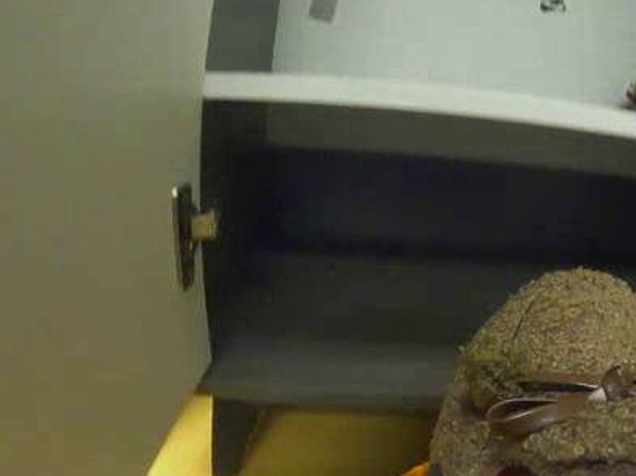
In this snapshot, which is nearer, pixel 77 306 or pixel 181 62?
pixel 77 306

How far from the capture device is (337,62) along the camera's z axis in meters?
0.53

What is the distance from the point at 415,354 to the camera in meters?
0.32

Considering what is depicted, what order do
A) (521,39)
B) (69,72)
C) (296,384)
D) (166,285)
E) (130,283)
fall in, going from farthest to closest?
(521,39) > (296,384) > (166,285) > (130,283) > (69,72)

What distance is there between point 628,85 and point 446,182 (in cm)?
25.2

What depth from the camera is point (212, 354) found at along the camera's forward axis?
1.031 ft

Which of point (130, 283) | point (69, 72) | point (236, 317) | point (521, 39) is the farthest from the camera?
point (521, 39)

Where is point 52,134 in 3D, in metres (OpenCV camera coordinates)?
(-0.084, -0.035, 0.143)

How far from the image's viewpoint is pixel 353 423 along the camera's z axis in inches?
15.77

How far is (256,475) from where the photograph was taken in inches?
13.52

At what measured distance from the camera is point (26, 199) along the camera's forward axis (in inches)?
5.29

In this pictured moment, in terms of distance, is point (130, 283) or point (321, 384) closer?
point (130, 283)

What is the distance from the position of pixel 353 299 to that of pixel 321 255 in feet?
0.35

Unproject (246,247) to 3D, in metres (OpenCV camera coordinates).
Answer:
(-0.064, 0.010, 0.459)

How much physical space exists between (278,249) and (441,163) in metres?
0.19

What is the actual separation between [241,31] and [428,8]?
8.40 inches

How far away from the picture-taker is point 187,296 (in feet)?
0.88

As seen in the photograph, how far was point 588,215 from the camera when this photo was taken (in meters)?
0.51

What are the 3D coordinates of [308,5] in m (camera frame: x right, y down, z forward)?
(-0.024, -0.278, 0.505)

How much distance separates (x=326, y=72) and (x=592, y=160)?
305 mm

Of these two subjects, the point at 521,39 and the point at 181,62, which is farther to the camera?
the point at 521,39

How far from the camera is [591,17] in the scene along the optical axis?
462mm
